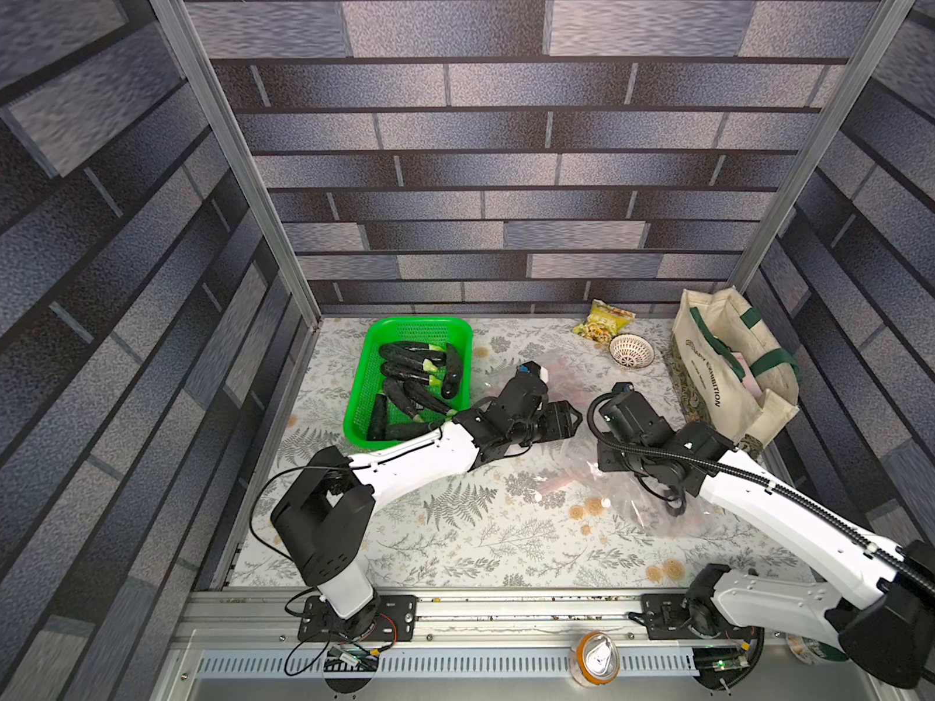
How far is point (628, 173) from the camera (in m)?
0.959
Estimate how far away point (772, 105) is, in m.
0.844
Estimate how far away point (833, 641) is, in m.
0.477
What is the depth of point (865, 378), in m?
0.773
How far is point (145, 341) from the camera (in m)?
0.668
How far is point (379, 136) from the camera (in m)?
0.884
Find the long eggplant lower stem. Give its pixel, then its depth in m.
(400, 372), 1.056 m
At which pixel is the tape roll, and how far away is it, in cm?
(596, 656), 62.4 cm
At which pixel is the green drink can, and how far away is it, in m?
(809, 650), 0.680 m
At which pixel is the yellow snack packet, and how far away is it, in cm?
(603, 322), 116.2 cm
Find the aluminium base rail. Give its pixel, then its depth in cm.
(555, 648), 74.9 cm
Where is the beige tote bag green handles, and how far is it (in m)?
(743, 378), 0.825 m
